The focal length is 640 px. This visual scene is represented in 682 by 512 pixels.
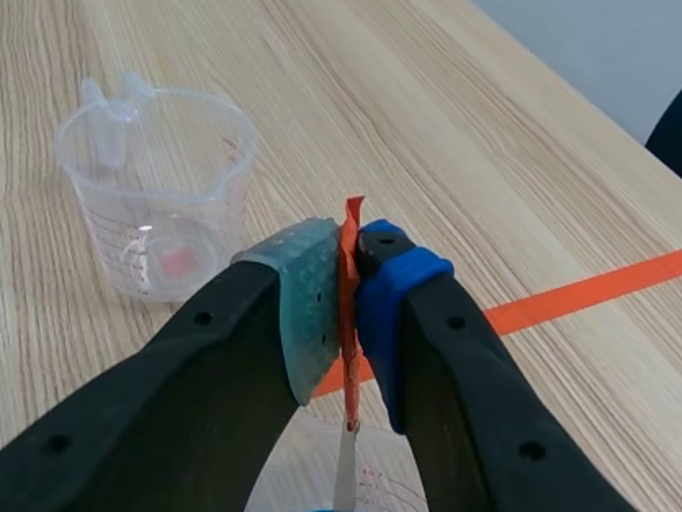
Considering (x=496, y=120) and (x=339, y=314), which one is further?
(x=496, y=120)

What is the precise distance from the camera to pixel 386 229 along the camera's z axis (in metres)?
0.120

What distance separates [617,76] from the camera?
0.974 metres

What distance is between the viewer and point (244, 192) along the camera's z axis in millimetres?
333

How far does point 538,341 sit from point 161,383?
311 mm

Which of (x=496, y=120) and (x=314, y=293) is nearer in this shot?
(x=314, y=293)

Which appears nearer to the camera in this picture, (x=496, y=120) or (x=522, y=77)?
(x=496, y=120)

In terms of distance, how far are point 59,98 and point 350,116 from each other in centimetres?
21.3

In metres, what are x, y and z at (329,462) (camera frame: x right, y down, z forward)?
(-0.005, 0.094, 0.297)

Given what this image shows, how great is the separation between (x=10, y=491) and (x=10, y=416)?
0.273m

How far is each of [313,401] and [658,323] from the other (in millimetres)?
214

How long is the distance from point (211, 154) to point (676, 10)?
2.676ft

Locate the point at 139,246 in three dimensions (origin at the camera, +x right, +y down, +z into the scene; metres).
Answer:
(-0.096, -0.005, 0.322)

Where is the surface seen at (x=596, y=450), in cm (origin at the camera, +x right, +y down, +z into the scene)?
(12.7, 9.7, 31.0)

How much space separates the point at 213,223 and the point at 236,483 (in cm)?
23.5

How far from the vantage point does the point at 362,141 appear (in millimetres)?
478

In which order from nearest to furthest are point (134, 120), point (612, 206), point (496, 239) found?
1. point (134, 120)
2. point (496, 239)
3. point (612, 206)

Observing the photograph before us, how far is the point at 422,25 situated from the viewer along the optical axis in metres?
0.633

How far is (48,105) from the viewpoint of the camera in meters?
0.477

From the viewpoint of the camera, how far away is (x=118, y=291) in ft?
1.179

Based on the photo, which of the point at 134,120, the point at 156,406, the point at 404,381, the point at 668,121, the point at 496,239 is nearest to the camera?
the point at 156,406

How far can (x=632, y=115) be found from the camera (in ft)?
3.263

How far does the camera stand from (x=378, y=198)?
434mm
